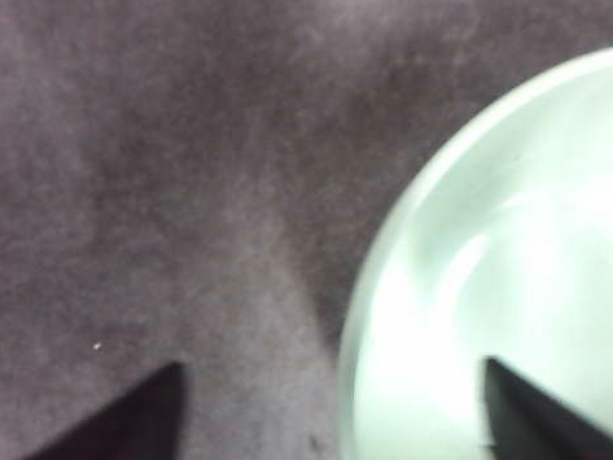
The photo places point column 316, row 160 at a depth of 15.6 centimetres.
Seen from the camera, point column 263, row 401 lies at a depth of 15.9 centimetres.
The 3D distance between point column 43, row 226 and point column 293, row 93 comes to 7.1 centimetres.
